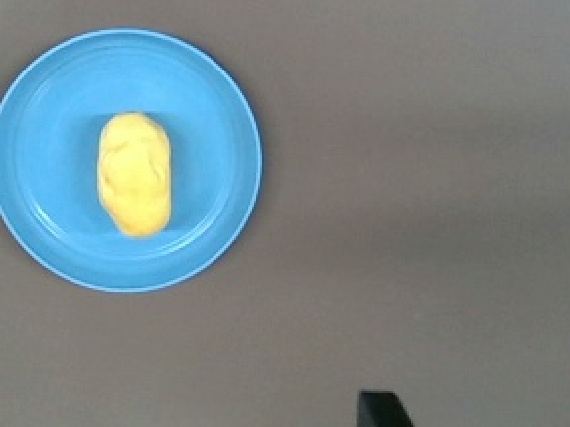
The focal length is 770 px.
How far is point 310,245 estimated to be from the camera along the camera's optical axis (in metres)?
0.60

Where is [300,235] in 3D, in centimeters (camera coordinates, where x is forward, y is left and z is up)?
(60.2, -1.1, -1.6)

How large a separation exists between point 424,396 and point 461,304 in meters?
0.08

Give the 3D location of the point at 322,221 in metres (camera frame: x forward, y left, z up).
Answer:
(0.601, -0.027, -0.005)

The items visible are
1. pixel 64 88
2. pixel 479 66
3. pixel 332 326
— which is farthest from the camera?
pixel 332 326

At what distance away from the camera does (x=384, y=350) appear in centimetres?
63.7

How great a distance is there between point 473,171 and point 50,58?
0.33 metres

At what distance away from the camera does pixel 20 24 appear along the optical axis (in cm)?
52.7

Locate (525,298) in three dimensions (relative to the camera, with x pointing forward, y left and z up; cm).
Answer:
(63.9, -18.6, -6.5)

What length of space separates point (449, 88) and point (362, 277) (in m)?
0.16

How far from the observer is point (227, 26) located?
549 mm

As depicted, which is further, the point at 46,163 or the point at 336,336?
the point at 336,336

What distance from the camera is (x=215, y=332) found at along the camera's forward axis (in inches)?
24.25

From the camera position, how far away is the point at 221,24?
54.7 cm

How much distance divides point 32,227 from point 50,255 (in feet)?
0.08

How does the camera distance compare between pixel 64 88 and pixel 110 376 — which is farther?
pixel 110 376

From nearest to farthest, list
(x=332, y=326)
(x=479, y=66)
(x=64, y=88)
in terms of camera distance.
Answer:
1. (x=64, y=88)
2. (x=479, y=66)
3. (x=332, y=326)

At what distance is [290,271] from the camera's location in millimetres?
609

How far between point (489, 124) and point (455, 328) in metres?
0.16

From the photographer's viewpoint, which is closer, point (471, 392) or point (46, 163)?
point (46, 163)

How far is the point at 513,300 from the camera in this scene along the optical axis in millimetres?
638

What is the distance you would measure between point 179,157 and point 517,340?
0.31m

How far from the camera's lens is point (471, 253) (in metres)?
0.62
